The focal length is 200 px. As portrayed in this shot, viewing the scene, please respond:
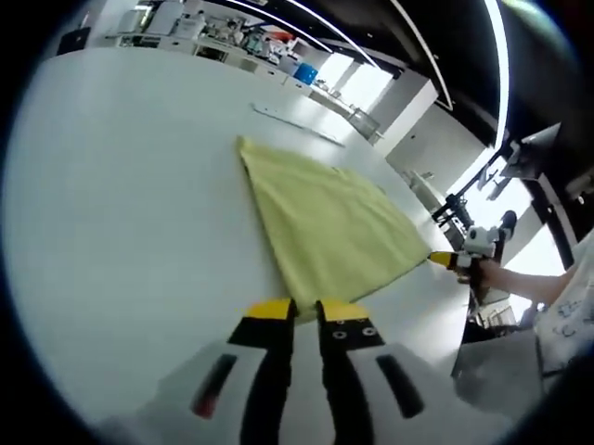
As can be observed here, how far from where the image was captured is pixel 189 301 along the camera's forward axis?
94 mm

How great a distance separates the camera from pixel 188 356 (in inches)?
2.81

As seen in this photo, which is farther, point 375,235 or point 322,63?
point 322,63

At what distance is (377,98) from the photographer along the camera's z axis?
14.852 ft

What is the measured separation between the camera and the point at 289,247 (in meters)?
0.161

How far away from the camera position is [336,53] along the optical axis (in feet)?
17.163

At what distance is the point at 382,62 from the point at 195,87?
6440mm

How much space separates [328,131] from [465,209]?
2.387 ft

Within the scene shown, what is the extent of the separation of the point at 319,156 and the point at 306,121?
20.1cm

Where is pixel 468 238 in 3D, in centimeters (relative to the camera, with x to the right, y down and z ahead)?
(38.3, 5.0, 33.7)

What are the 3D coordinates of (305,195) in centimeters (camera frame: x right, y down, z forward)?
(0.1, -2.6, 22.9)

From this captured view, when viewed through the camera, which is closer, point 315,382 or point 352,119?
point 315,382

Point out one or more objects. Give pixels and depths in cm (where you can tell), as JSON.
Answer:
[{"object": "yellow garment", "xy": [320, 218], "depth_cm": 21.7}, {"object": "white bench", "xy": [121, 185]}]

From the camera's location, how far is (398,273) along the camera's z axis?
9.46 inches

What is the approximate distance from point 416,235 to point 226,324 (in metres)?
0.412

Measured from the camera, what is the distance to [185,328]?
0.267ft

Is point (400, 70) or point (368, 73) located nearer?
point (400, 70)

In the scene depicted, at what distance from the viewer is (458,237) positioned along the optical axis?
1594 mm
